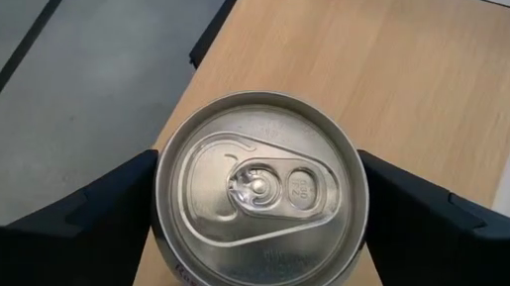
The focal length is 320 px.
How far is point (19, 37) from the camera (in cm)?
142.2
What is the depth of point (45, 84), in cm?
129.0
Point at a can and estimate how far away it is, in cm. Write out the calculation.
Position in the image: (261, 190)
Edges: (154, 189), (367, 189)
Size in the image = 367 - 154 = 213 px
Real size ≈ 5.7 cm
Distance from the camera = focal length × real size / size in the image = 320 × 5.7 / 213 = 8.6 cm
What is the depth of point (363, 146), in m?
0.21
